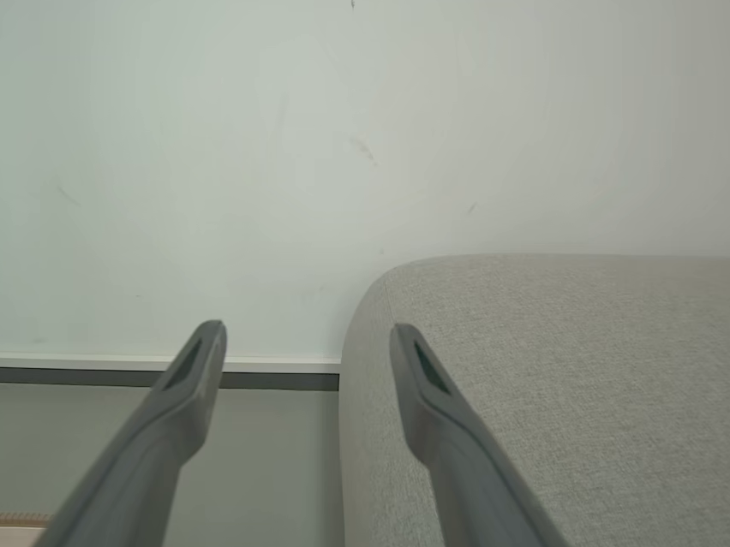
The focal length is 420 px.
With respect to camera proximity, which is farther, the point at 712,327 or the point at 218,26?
the point at 218,26

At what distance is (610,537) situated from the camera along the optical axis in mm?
207

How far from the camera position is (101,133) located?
54.3 centimetres

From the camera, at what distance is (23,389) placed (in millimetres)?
700

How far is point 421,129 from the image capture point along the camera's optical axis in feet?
1.917

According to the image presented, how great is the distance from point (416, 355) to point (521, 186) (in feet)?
1.937

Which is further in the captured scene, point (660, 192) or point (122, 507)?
point (660, 192)

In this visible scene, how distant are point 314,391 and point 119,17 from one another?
2.070ft

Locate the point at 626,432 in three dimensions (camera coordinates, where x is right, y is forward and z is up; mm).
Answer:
(155, 258, -95)

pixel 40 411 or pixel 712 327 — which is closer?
pixel 712 327

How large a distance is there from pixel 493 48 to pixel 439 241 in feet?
0.835

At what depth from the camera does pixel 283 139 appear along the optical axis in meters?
0.572

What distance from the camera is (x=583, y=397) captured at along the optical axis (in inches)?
11.26

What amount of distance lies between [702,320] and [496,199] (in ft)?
1.068

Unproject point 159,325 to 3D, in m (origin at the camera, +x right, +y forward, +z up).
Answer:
(-0.352, 0.681, -0.088)

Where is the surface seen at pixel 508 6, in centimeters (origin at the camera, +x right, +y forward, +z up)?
(16.6, 53.3, 31.2)

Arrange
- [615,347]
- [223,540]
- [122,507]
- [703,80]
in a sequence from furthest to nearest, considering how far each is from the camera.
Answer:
[703,80] → [223,540] → [615,347] → [122,507]

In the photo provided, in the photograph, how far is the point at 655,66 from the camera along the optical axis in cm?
57.7

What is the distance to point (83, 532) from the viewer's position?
0.173 feet

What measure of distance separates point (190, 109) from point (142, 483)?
0.574 m

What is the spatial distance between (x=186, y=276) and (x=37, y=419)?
383 mm

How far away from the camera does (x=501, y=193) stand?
0.634 meters

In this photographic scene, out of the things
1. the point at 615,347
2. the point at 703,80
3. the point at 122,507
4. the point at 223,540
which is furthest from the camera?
the point at 703,80
